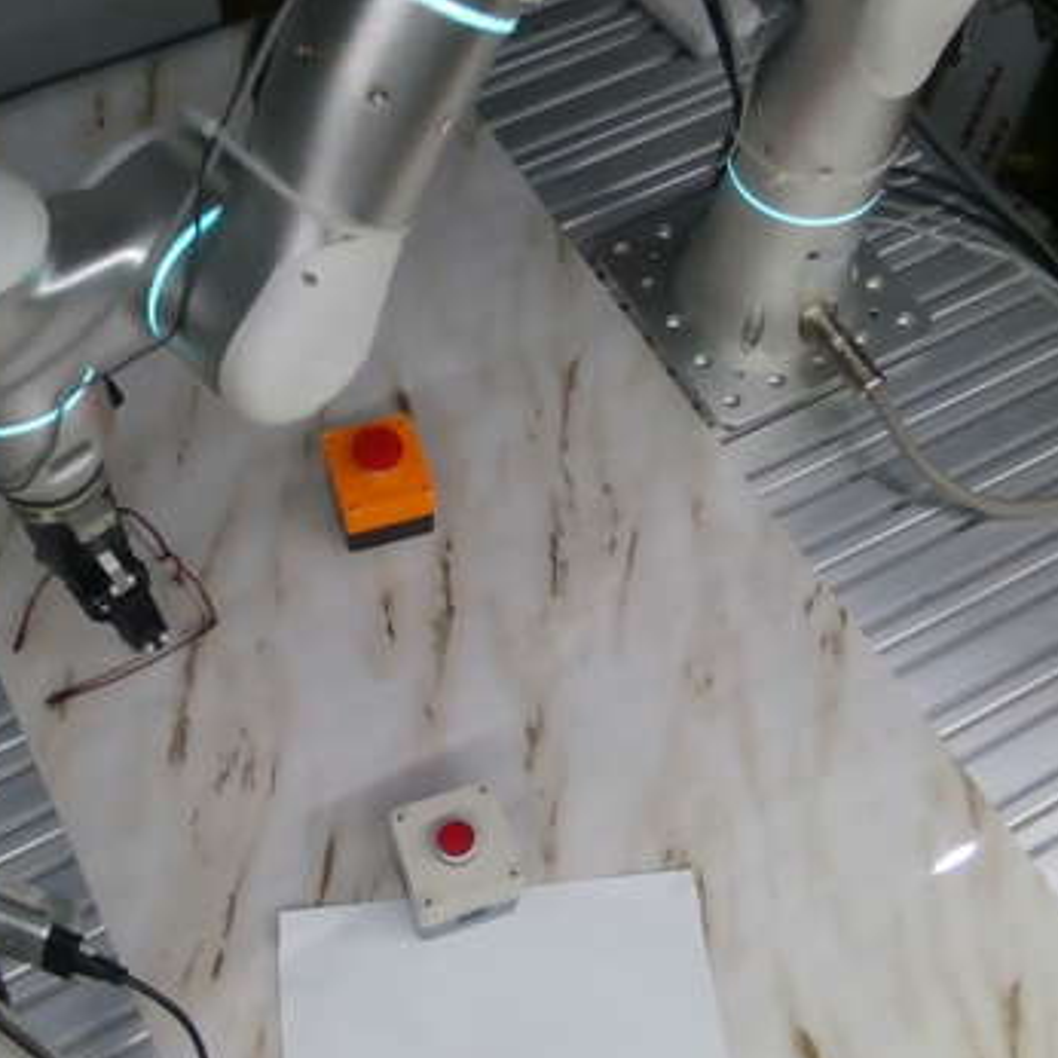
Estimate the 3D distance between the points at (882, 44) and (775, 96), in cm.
10.6
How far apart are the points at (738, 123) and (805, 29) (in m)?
0.120
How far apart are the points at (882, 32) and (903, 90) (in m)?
0.086
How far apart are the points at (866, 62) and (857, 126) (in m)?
0.064
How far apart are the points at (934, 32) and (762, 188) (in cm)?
17.8
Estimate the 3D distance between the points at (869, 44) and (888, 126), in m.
0.102
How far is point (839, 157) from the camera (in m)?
1.024
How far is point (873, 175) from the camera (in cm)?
105.7
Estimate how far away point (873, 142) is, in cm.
101.7
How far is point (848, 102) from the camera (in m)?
0.977
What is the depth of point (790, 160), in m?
1.038
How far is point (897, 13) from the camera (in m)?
0.888
